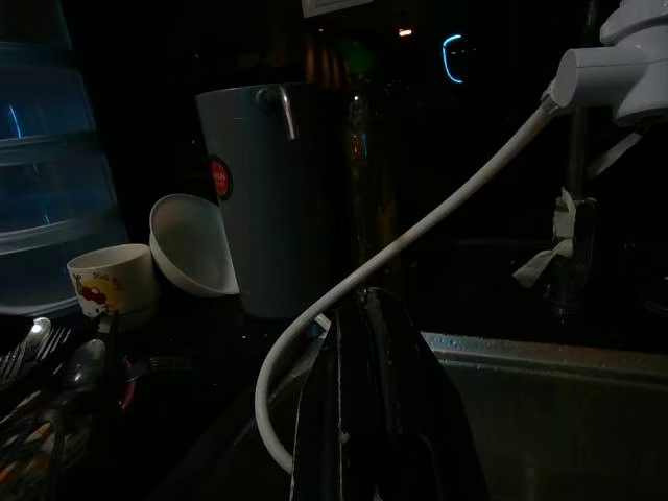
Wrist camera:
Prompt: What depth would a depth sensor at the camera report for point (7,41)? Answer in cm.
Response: 47.8cm

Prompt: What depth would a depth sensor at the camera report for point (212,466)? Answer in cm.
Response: 30.1cm

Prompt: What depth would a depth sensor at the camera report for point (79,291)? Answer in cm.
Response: 43.7cm

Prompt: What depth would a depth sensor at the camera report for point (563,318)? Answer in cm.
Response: 39.5cm

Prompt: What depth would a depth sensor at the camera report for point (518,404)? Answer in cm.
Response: 35.0cm

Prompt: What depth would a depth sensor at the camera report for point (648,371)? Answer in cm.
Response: 34.3cm

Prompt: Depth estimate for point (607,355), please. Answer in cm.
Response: 35.9cm

